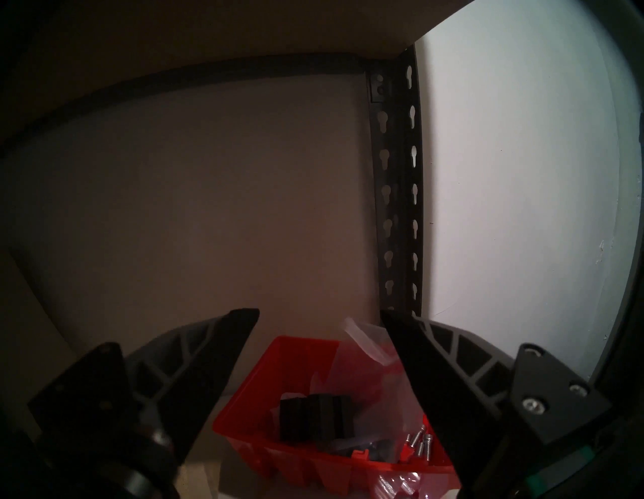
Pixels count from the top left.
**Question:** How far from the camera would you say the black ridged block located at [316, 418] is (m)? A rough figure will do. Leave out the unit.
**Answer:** 0.13

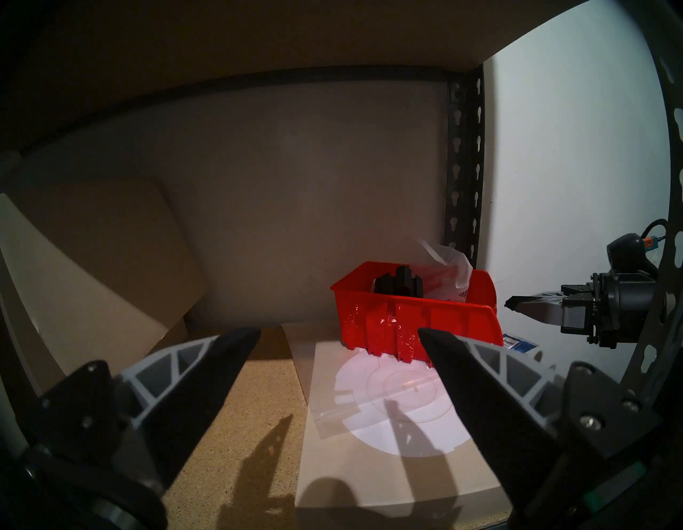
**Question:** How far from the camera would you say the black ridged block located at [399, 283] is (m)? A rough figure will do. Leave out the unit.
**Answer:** 0.24

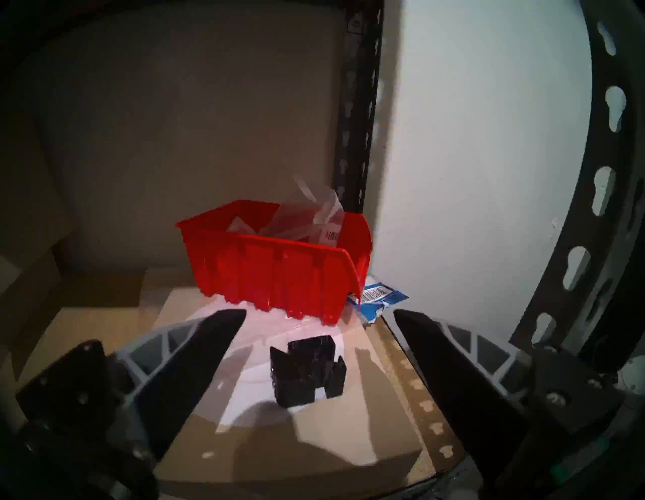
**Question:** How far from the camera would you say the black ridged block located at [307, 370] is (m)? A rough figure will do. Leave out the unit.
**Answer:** 0.14

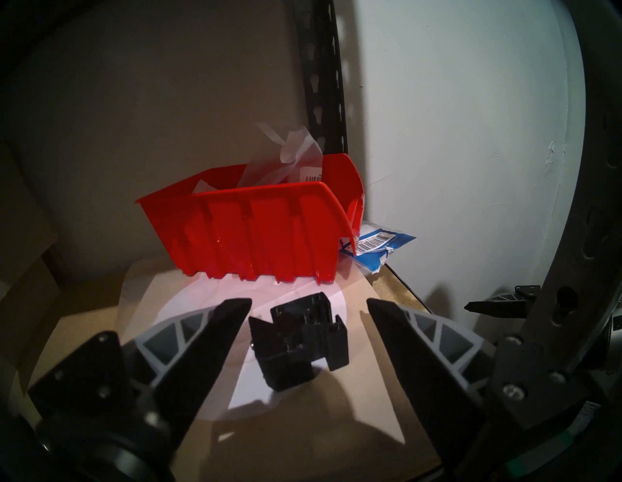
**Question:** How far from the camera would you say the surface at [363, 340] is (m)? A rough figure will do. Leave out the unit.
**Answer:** 0.13

